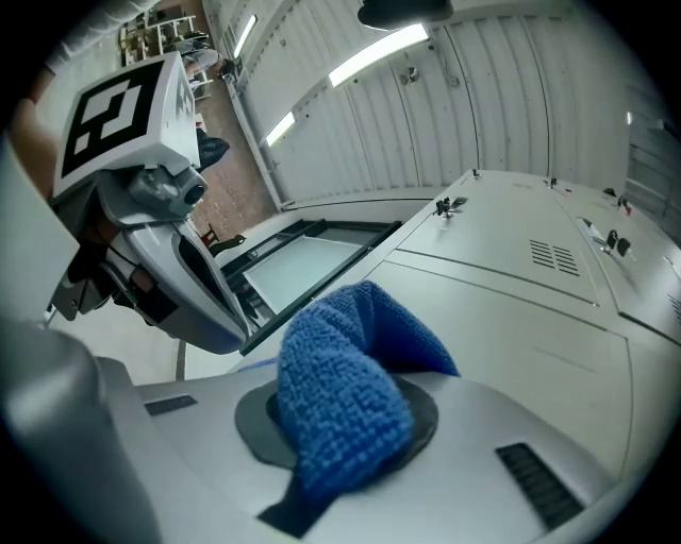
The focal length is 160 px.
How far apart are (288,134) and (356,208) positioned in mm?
2331

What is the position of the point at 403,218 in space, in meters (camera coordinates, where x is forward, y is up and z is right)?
(2.086, 0.731, 0.857)

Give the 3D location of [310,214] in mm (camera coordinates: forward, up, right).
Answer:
(3682, 1363, -753)

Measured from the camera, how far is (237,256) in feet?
10.83

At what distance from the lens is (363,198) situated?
2.48m

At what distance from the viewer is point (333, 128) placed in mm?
2114

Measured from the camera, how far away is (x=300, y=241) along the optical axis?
310.2 centimetres

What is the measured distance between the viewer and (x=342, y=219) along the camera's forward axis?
9.996 feet

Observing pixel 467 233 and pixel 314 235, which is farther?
pixel 314 235

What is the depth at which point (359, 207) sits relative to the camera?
257.0 centimetres

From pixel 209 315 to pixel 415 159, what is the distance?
242.5 centimetres

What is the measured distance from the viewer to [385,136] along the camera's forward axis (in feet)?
5.76

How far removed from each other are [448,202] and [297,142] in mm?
3778

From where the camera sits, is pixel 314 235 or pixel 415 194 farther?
pixel 314 235

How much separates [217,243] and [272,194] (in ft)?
7.12

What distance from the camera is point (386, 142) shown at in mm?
1809
